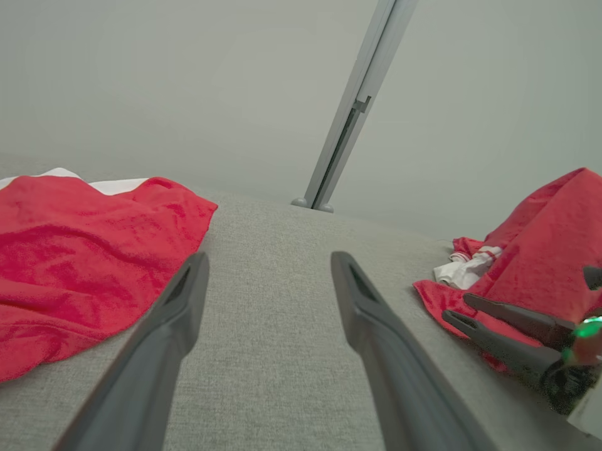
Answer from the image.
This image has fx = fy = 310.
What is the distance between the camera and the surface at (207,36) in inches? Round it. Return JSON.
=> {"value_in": 22}
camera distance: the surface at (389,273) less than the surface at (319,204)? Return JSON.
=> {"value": true}
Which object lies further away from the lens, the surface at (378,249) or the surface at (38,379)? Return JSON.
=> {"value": "surface at (378,249)"}
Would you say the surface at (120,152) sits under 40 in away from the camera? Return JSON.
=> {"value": true}
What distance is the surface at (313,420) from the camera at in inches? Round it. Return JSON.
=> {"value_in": 7}
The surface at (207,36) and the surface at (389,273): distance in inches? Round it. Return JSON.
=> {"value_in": 21}
